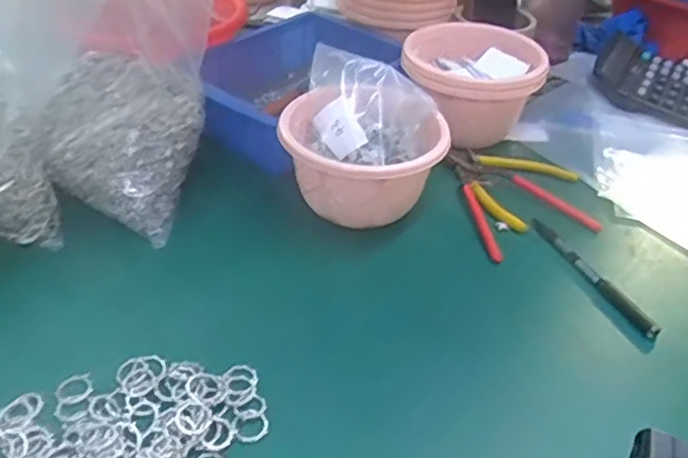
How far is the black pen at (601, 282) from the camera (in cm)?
54.5
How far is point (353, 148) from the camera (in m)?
0.528
